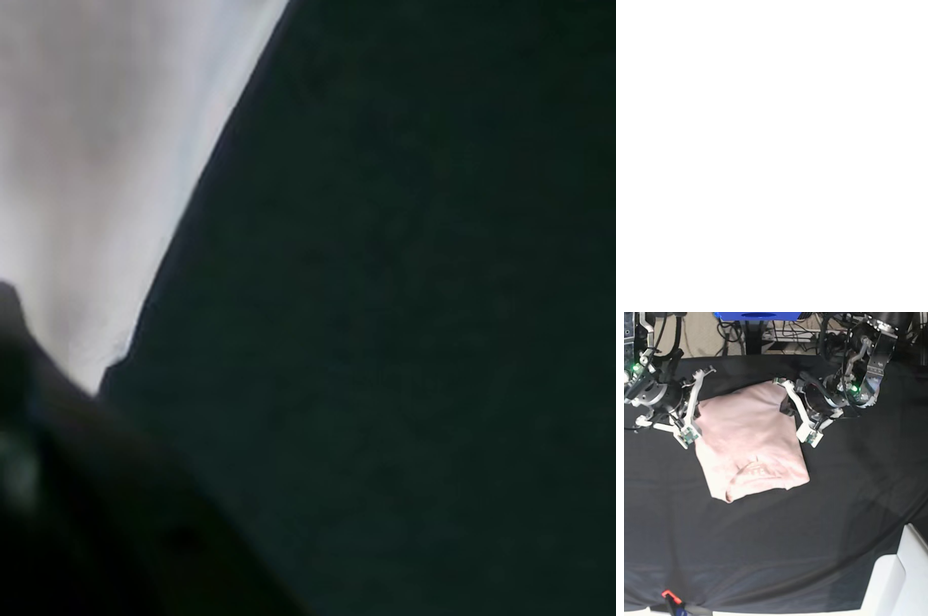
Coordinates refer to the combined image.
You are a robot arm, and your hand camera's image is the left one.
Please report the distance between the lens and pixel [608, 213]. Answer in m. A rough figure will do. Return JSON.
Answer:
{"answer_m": 0.23}
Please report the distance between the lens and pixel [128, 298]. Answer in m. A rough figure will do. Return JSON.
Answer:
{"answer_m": 0.20}
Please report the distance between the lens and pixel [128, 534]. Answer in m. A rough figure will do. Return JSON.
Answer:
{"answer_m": 0.08}
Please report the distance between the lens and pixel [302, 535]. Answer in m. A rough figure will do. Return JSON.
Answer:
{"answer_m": 0.22}
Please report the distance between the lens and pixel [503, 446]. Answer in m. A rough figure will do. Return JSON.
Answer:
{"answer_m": 0.23}
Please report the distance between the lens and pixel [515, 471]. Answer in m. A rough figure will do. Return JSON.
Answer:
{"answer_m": 0.23}
